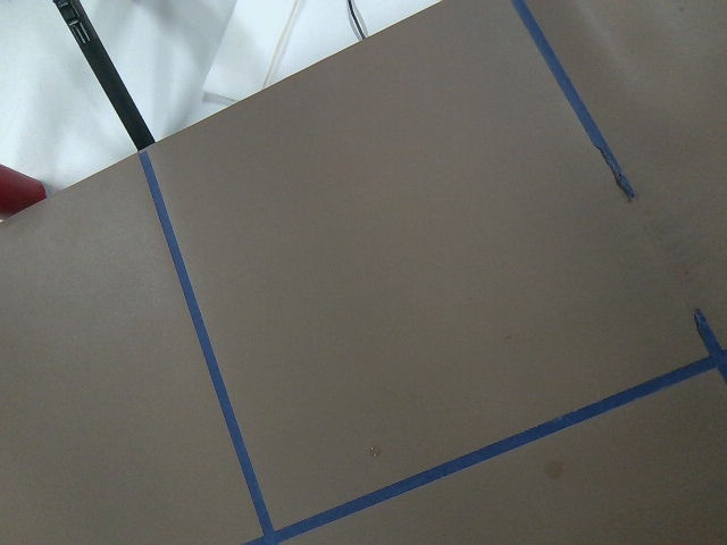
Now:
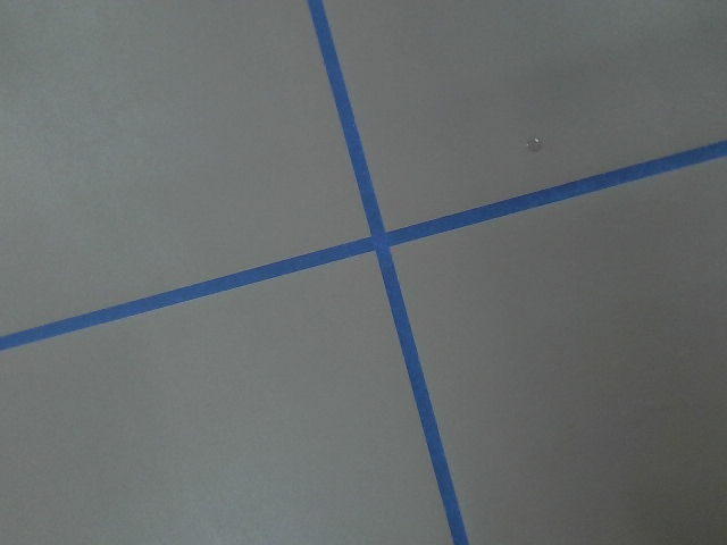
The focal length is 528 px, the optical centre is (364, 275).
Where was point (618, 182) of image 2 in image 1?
[439, 476]
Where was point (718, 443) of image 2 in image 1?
out of view
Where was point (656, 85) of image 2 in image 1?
[455, 397]
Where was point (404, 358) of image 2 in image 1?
out of view
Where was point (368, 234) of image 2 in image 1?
[261, 534]
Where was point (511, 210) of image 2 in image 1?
[364, 506]
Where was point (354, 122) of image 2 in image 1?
[242, 445]
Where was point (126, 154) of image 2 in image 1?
[82, 484]
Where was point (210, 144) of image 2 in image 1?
[141, 471]
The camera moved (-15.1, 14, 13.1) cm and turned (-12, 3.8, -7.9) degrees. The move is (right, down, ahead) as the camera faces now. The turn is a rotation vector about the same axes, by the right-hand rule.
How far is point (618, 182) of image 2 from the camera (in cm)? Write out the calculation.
Same point in image 1: (439, 476)
Lens distortion: small
Corrected for the turn = (439, 476) rotated by (12, -3.8, 7.9) degrees = (381, 362)
Parallax in x = 381 − 618 = -237 px
Pixels from centre = 381 − 364 = 17 px
Depth = (focal length × move right − pixels from centre × move ahead) ÷ parallax = (528 × (-15.1) − 17 × 13.1) ÷ (-237) = (-7972.8 − 222.7) ÷ (-237) = -8195.5 ÷ (-237) = 34.6 cm
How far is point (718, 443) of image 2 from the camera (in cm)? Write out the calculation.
Same point in image 1: out of view, so can't triangulate
Depth ≈ 34.2 cm
